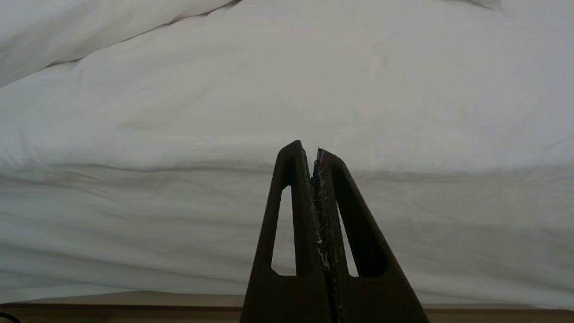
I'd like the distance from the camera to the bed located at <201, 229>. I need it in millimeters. Close to 361 millimeters.
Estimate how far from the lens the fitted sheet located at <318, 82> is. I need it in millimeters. The fitted sheet located at <318, 82> sits about 340 millimeters away.
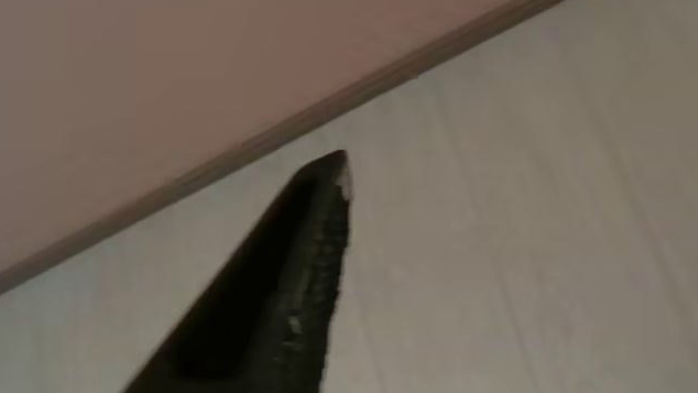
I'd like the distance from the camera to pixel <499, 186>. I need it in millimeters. Close to 922 millimeters.
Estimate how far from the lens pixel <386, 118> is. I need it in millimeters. Pixel <386, 118> sits about 1055 millimeters away.
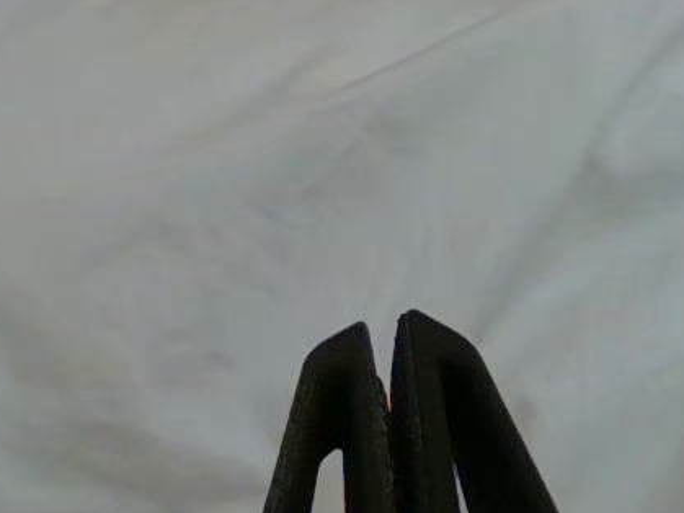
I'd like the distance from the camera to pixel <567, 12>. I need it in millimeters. Close to 294 millimeters.
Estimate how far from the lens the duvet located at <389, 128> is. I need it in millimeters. The duvet located at <389, 128> sits about 287 millimeters away.
